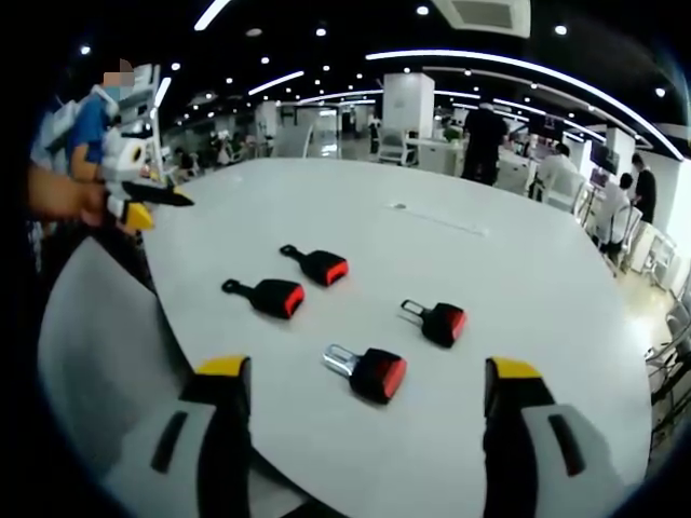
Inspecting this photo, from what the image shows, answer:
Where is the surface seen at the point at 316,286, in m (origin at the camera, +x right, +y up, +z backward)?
(-0.062, -0.039, -0.347)

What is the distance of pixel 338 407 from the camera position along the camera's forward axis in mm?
194

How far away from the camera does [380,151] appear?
10.387ft

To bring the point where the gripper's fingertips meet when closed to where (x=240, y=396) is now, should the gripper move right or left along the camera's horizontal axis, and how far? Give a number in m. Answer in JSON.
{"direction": "left", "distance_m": 0.051}

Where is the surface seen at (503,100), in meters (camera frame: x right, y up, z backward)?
(3.580, 3.919, -3.622)

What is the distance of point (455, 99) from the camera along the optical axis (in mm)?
4276

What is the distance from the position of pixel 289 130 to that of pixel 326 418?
79.14 inches

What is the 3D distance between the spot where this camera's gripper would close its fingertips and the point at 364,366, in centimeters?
9.3

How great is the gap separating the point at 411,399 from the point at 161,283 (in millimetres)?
497

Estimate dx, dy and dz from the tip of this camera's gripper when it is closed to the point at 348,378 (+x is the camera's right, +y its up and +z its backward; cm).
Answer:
(-1.3, -6.4, -9.7)

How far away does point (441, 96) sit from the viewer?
14.400 ft

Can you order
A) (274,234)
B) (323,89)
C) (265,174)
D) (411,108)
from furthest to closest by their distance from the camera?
(323,89), (411,108), (265,174), (274,234)

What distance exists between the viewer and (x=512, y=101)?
3.510 meters

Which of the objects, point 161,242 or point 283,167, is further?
point 283,167

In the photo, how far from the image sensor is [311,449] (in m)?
0.155

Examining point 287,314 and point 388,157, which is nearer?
point 287,314

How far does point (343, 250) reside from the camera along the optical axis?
0.433 metres

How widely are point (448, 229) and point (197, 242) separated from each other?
63.9 centimetres

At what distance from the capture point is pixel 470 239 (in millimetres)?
480

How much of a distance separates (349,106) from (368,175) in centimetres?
560.4

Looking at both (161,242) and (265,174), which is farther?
(265,174)

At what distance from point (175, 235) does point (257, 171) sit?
2.828 feet

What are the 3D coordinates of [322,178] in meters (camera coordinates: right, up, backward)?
(-0.151, 0.363, -0.945)

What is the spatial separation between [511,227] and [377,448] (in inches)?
25.26

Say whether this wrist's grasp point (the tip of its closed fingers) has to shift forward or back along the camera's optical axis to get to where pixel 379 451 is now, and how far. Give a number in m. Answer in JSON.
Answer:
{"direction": "forward", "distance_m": 0.029}

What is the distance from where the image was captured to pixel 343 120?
532.1cm

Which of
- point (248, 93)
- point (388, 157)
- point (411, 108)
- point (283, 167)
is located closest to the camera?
point (283, 167)
